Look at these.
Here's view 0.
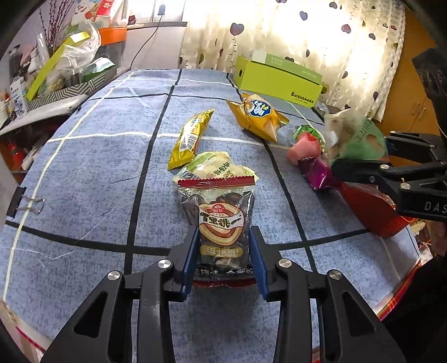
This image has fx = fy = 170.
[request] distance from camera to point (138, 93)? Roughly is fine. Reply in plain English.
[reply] Maybe 31 cm.
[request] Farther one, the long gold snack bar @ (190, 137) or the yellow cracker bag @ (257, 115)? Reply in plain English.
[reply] The yellow cracker bag, I'd say.
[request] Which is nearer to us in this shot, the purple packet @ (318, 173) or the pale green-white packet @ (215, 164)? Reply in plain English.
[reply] That would be the pale green-white packet.
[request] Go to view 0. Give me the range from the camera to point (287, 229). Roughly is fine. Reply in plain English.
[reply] Depth: 16 cm.
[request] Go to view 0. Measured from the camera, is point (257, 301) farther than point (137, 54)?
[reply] no
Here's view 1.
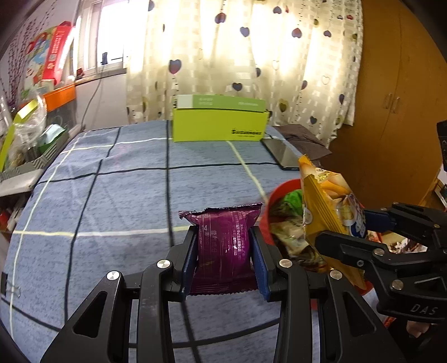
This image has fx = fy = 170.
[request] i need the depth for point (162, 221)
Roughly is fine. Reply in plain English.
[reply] I'd estimate 24 cm.
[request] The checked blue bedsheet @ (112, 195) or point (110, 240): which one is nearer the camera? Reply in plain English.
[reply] Point (110, 240), it seems.
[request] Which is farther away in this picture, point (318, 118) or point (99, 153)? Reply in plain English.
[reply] Point (318, 118).
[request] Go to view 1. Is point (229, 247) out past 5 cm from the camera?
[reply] yes
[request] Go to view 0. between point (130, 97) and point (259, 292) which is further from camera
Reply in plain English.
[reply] Point (130, 97), it's more distant.
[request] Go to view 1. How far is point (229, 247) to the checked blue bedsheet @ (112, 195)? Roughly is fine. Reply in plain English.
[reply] About 26 cm.
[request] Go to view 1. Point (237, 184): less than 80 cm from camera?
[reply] yes
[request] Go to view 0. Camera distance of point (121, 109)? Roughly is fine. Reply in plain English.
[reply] It's about 25 cm away.
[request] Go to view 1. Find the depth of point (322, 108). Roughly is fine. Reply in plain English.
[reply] The camera is 78 cm from point (322, 108).
